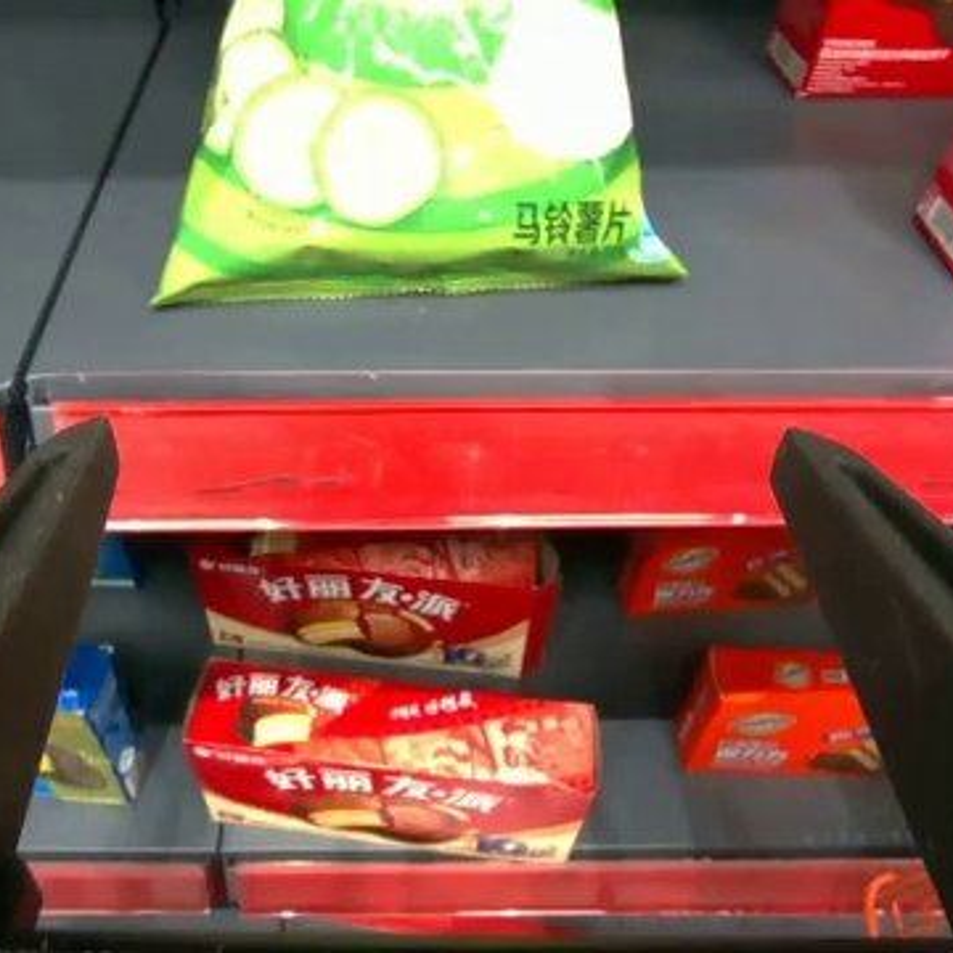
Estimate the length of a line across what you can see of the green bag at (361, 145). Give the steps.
True span ≈ 13.4 cm
Endpoints: (199, 152), (630, 136)
Span in pixels = √((630 − 199)² + (152 − 136)²) = 431 px
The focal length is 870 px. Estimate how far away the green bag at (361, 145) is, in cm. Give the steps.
Distance = focal length × true span / span in pixels = 870 × 13.4 / 431 = 27.0 cm
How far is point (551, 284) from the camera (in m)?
0.294
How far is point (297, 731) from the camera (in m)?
0.518
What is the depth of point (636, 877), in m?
0.581
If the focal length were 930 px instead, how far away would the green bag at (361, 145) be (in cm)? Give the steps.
Distance = focal length × true span / span in pixels = 930 × 13.4 / 431 = 28.9 cm
